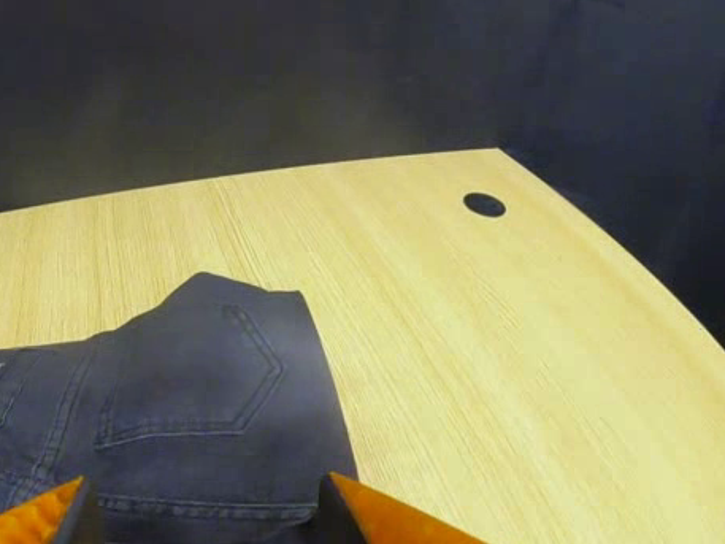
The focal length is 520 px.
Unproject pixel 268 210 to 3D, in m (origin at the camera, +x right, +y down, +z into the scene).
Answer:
(-0.104, -0.080, 0.566)

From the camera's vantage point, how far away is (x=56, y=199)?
1.757ft

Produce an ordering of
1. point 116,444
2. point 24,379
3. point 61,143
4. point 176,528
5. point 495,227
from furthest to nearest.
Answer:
point 495,227, point 61,143, point 24,379, point 116,444, point 176,528

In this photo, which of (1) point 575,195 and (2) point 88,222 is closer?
(2) point 88,222

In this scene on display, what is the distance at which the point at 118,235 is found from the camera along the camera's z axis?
50.2 centimetres

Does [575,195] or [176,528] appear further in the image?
[575,195]

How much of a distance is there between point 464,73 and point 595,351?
16.35 inches

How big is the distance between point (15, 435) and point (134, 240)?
0.288 m

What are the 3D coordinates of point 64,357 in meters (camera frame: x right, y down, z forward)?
(-0.221, 0.076, 0.330)

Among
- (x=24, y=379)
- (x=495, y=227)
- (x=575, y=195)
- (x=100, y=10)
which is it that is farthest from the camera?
(x=575, y=195)

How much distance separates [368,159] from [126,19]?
375 mm

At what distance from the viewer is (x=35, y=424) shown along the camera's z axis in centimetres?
27.5

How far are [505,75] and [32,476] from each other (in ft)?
2.402

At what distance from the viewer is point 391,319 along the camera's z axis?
0.451 m

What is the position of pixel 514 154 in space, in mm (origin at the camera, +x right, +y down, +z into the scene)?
(257, -208, 782)

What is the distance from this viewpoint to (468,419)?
0.377 metres

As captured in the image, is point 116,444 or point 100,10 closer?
point 116,444

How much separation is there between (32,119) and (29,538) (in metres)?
0.522

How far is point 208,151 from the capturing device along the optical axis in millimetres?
573

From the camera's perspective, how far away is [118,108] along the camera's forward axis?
0.481 metres

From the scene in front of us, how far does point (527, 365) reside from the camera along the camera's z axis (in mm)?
429

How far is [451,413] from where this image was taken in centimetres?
38.0

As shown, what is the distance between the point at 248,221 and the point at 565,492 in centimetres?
43.5
